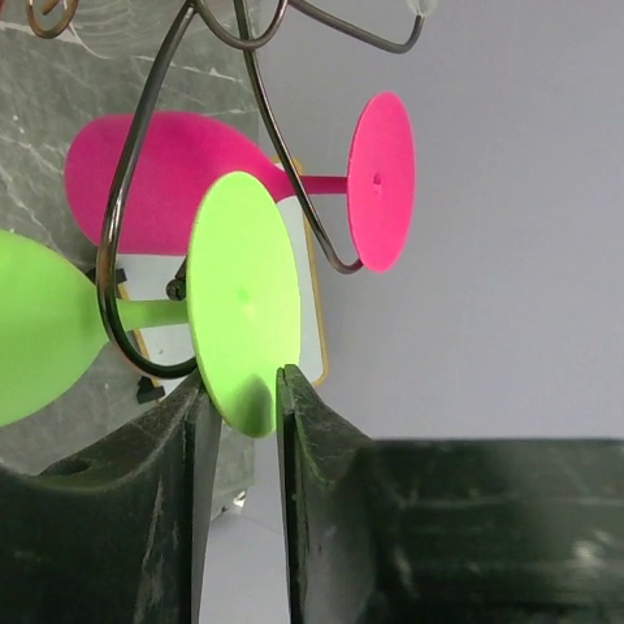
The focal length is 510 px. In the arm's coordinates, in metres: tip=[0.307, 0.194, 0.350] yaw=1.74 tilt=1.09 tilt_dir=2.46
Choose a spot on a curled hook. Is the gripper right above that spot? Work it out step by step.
Curled hook: pixel (55, 31)
Where the gripper would land: (257, 365)
Offset right in the image ≈ 0.019 m (measured parallel to the ground, though from here the point appears left of the landing spot)
Offset up in the image ≈ 0.108 m
Image right, in the arm's axes = (cos(yaw), sin(yaw)) = (cos(1.74), sin(1.74)) = (-0.168, 0.986)
Image up, in the arm's axes = (-sin(yaw), cos(yaw)) = (-0.986, -0.168)
Move = offset right × image right + offset up × image up = 0.019 × (-0.168, 0.986) + 0.108 × (-0.986, -0.168) = (-0.110, 0.001) m
Goal = tip + move = (0.307, 0.194) + (-0.110, 0.001) = (0.197, 0.195) m
Length of the move = √((-0.110)² + 0.001²) = 0.110 m
Lined up (within 0.02 m)? 0.110 ≥ 0.02, so no
